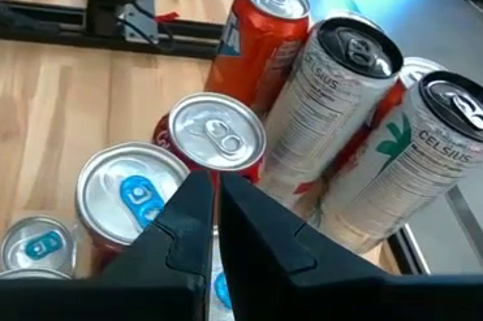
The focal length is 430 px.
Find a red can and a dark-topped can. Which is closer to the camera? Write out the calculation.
Red can: pixel (267, 25), depth ≈ 32.2 cm
Dark-topped can: pixel (443, 131), depth ≈ 22.4 cm
Comparison: 22.4 < 32.2
Closer to the camera: dark-topped can
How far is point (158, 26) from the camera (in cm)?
68.7
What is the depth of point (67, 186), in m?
0.489
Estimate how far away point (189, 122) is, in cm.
23.1
